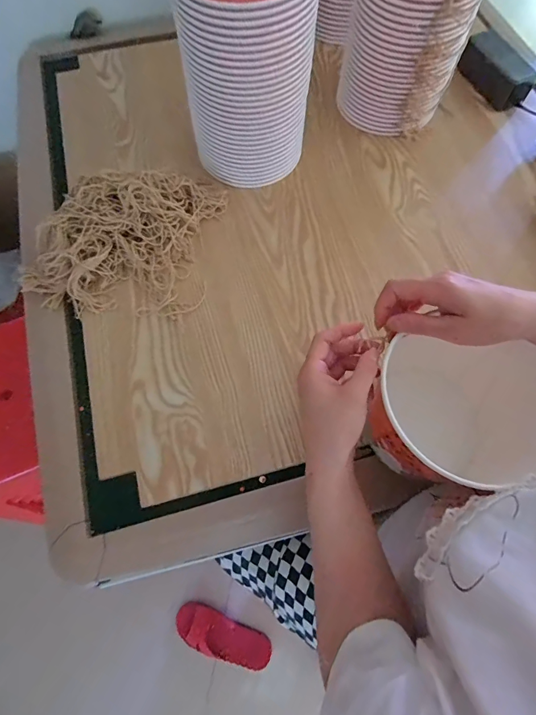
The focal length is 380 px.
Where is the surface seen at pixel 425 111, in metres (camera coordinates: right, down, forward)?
(0.244, -0.383, 0.591)

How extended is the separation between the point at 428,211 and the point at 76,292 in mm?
514

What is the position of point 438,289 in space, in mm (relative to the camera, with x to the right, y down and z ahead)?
(142, -56, 319)

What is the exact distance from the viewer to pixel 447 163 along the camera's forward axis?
60.9 centimetres

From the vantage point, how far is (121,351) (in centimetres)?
47.6

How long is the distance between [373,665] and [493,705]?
9.8cm

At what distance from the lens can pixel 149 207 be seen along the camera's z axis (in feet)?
1.653

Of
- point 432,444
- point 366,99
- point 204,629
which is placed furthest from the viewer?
point 204,629

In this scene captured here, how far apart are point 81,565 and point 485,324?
0.458 m

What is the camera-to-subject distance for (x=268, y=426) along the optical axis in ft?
1.488

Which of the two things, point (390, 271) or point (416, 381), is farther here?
point (390, 271)

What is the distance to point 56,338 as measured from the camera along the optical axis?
48.3cm

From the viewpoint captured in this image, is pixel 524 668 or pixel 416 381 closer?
pixel 524 668

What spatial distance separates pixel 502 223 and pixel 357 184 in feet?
0.720

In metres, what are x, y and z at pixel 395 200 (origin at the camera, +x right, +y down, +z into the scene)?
(0.194, -0.239, 0.579)

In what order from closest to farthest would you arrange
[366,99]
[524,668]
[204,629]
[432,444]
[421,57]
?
[524,668], [432,444], [421,57], [366,99], [204,629]

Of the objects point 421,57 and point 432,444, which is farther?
point 421,57

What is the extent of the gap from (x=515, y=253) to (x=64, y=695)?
1.472m

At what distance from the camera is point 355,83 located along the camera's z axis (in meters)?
0.573

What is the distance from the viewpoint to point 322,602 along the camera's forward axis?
1.052 feet

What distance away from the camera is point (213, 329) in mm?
496

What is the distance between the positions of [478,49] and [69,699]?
174.8 centimetres

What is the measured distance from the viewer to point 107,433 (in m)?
0.443
